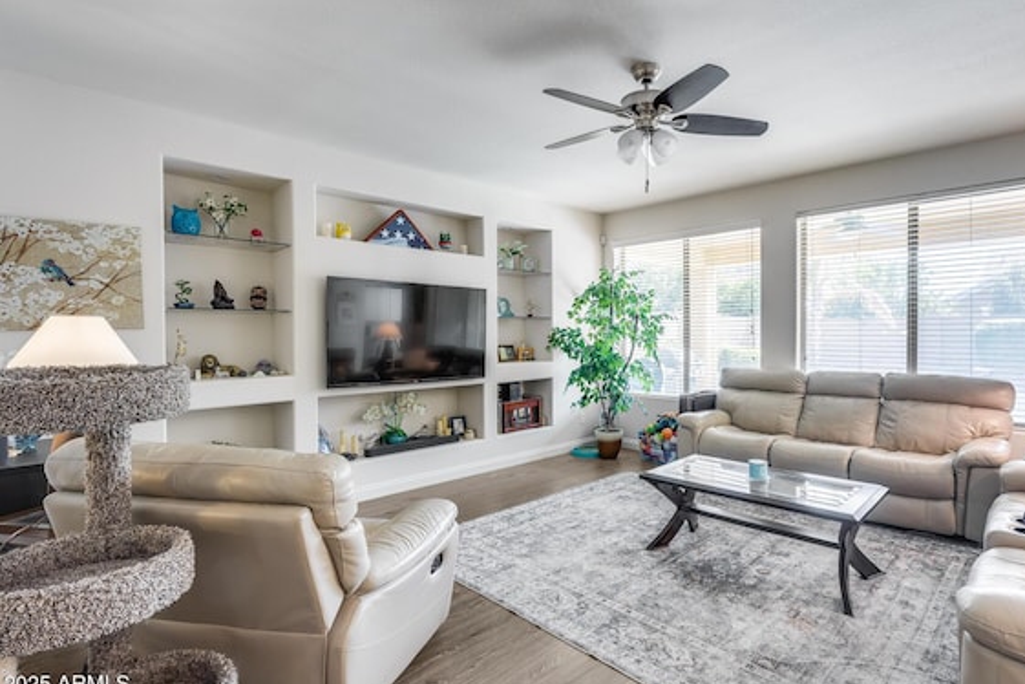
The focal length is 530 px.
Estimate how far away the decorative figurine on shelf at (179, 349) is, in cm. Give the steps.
Edges: (180, 329), (177, 365)
Actual size ≈ 24.6 cm
Size in pixels = √((180 - 177)² + (365 - 329)²) = 36 px
Depth = focal length · actual size / size in pixels = 530 · 24.6 / 36 = 362.2 cm
